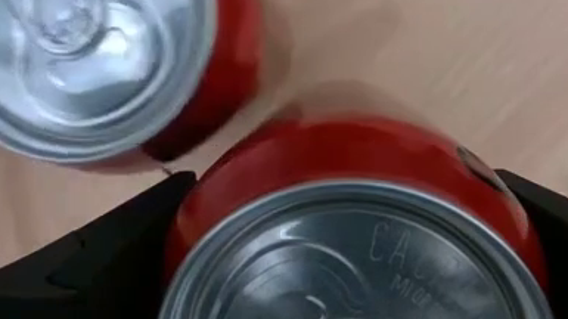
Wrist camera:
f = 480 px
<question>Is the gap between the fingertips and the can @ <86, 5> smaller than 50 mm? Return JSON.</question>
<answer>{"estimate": false}</answer>
